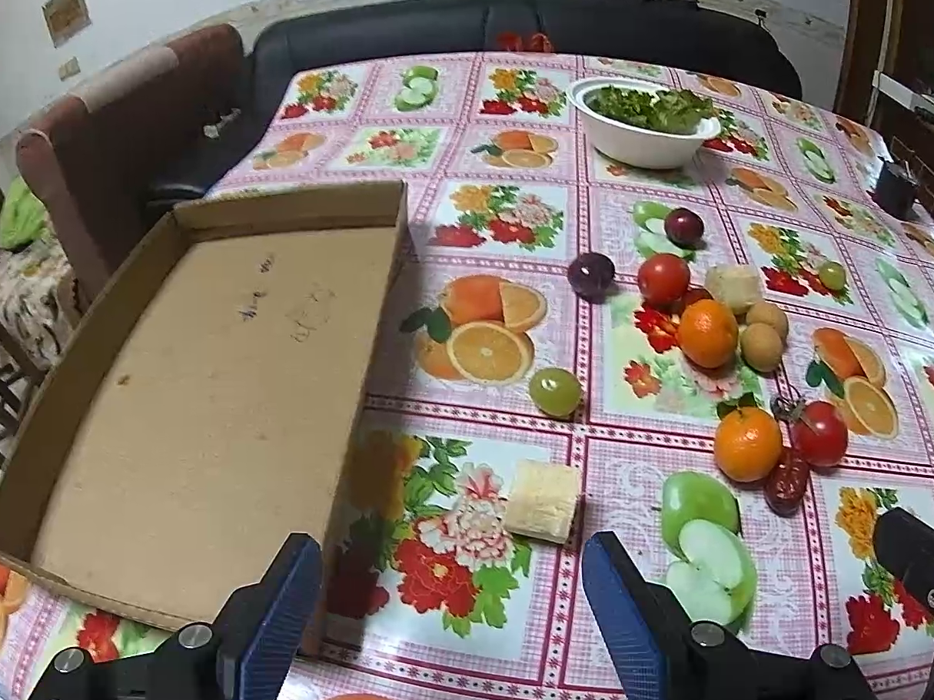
Operator: If this photo were printed on thin paper and viewed from the printed side, on which side would the red tomato at column 664, row 274 be: left or right?
Robot: Right.
Operator: Suppose the picture is shown in a mirror. Does the red tomato at column 664, row 274 then appear on the right?
Robot: No.
